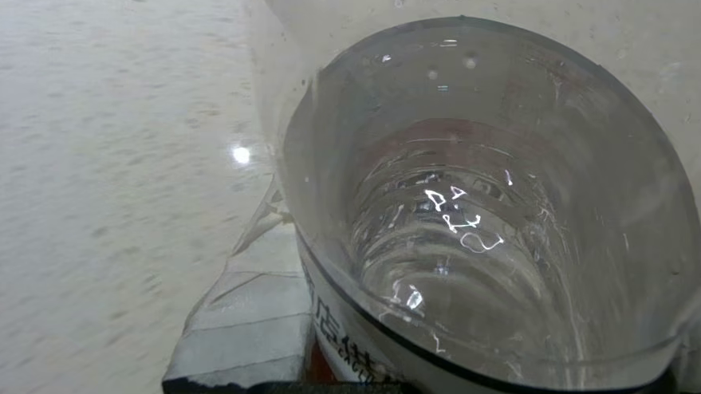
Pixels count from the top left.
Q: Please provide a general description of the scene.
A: The photo looks down into a transparent cup with dark printed lettering on its outer side. A translucent gripper finger with ridges is visible at the left of the cup. The background is a light, speckled surface that reflects a bright spot of light.
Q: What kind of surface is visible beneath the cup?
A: A pale, speckled, shiny surface
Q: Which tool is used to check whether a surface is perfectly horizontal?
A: A spirit level
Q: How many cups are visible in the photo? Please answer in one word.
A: One
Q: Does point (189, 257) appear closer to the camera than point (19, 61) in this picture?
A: yes
